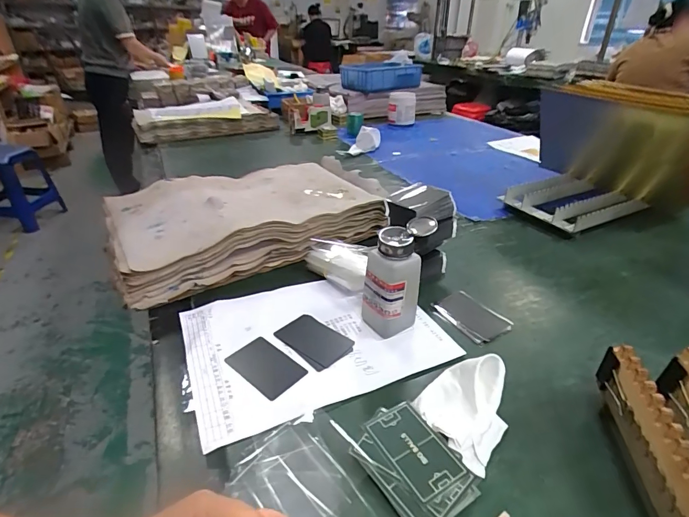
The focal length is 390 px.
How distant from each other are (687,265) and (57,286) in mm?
2340

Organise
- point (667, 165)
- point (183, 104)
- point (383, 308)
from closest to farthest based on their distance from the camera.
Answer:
point (383, 308) → point (667, 165) → point (183, 104)

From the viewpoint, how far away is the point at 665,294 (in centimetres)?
56.8

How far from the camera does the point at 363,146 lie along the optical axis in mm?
1159

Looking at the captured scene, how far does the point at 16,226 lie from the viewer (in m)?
2.217

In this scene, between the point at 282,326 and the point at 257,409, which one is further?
the point at 282,326

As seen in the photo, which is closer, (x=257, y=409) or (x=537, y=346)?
(x=257, y=409)

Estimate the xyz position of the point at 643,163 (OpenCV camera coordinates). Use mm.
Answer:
(611, -193, 806)

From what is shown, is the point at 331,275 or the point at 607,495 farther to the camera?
the point at 331,275

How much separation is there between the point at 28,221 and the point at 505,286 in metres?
2.648

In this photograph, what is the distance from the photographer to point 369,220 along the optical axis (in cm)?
67.8

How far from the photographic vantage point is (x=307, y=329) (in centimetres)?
49.5

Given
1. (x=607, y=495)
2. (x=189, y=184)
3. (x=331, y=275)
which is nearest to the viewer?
(x=607, y=495)

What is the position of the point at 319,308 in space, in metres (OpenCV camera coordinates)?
(-0.034, 0.067, 0.535)

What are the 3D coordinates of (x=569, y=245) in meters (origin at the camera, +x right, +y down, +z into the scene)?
(0.391, -0.023, 0.688)

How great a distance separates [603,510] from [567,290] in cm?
32.0

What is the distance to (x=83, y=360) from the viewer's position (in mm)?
1467

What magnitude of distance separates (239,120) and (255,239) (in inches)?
34.47

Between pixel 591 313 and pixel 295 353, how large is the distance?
398 mm

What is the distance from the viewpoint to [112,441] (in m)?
1.207

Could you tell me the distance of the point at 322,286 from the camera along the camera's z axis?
0.573m

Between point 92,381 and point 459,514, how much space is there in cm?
147.3

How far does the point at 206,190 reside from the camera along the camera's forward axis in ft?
2.232
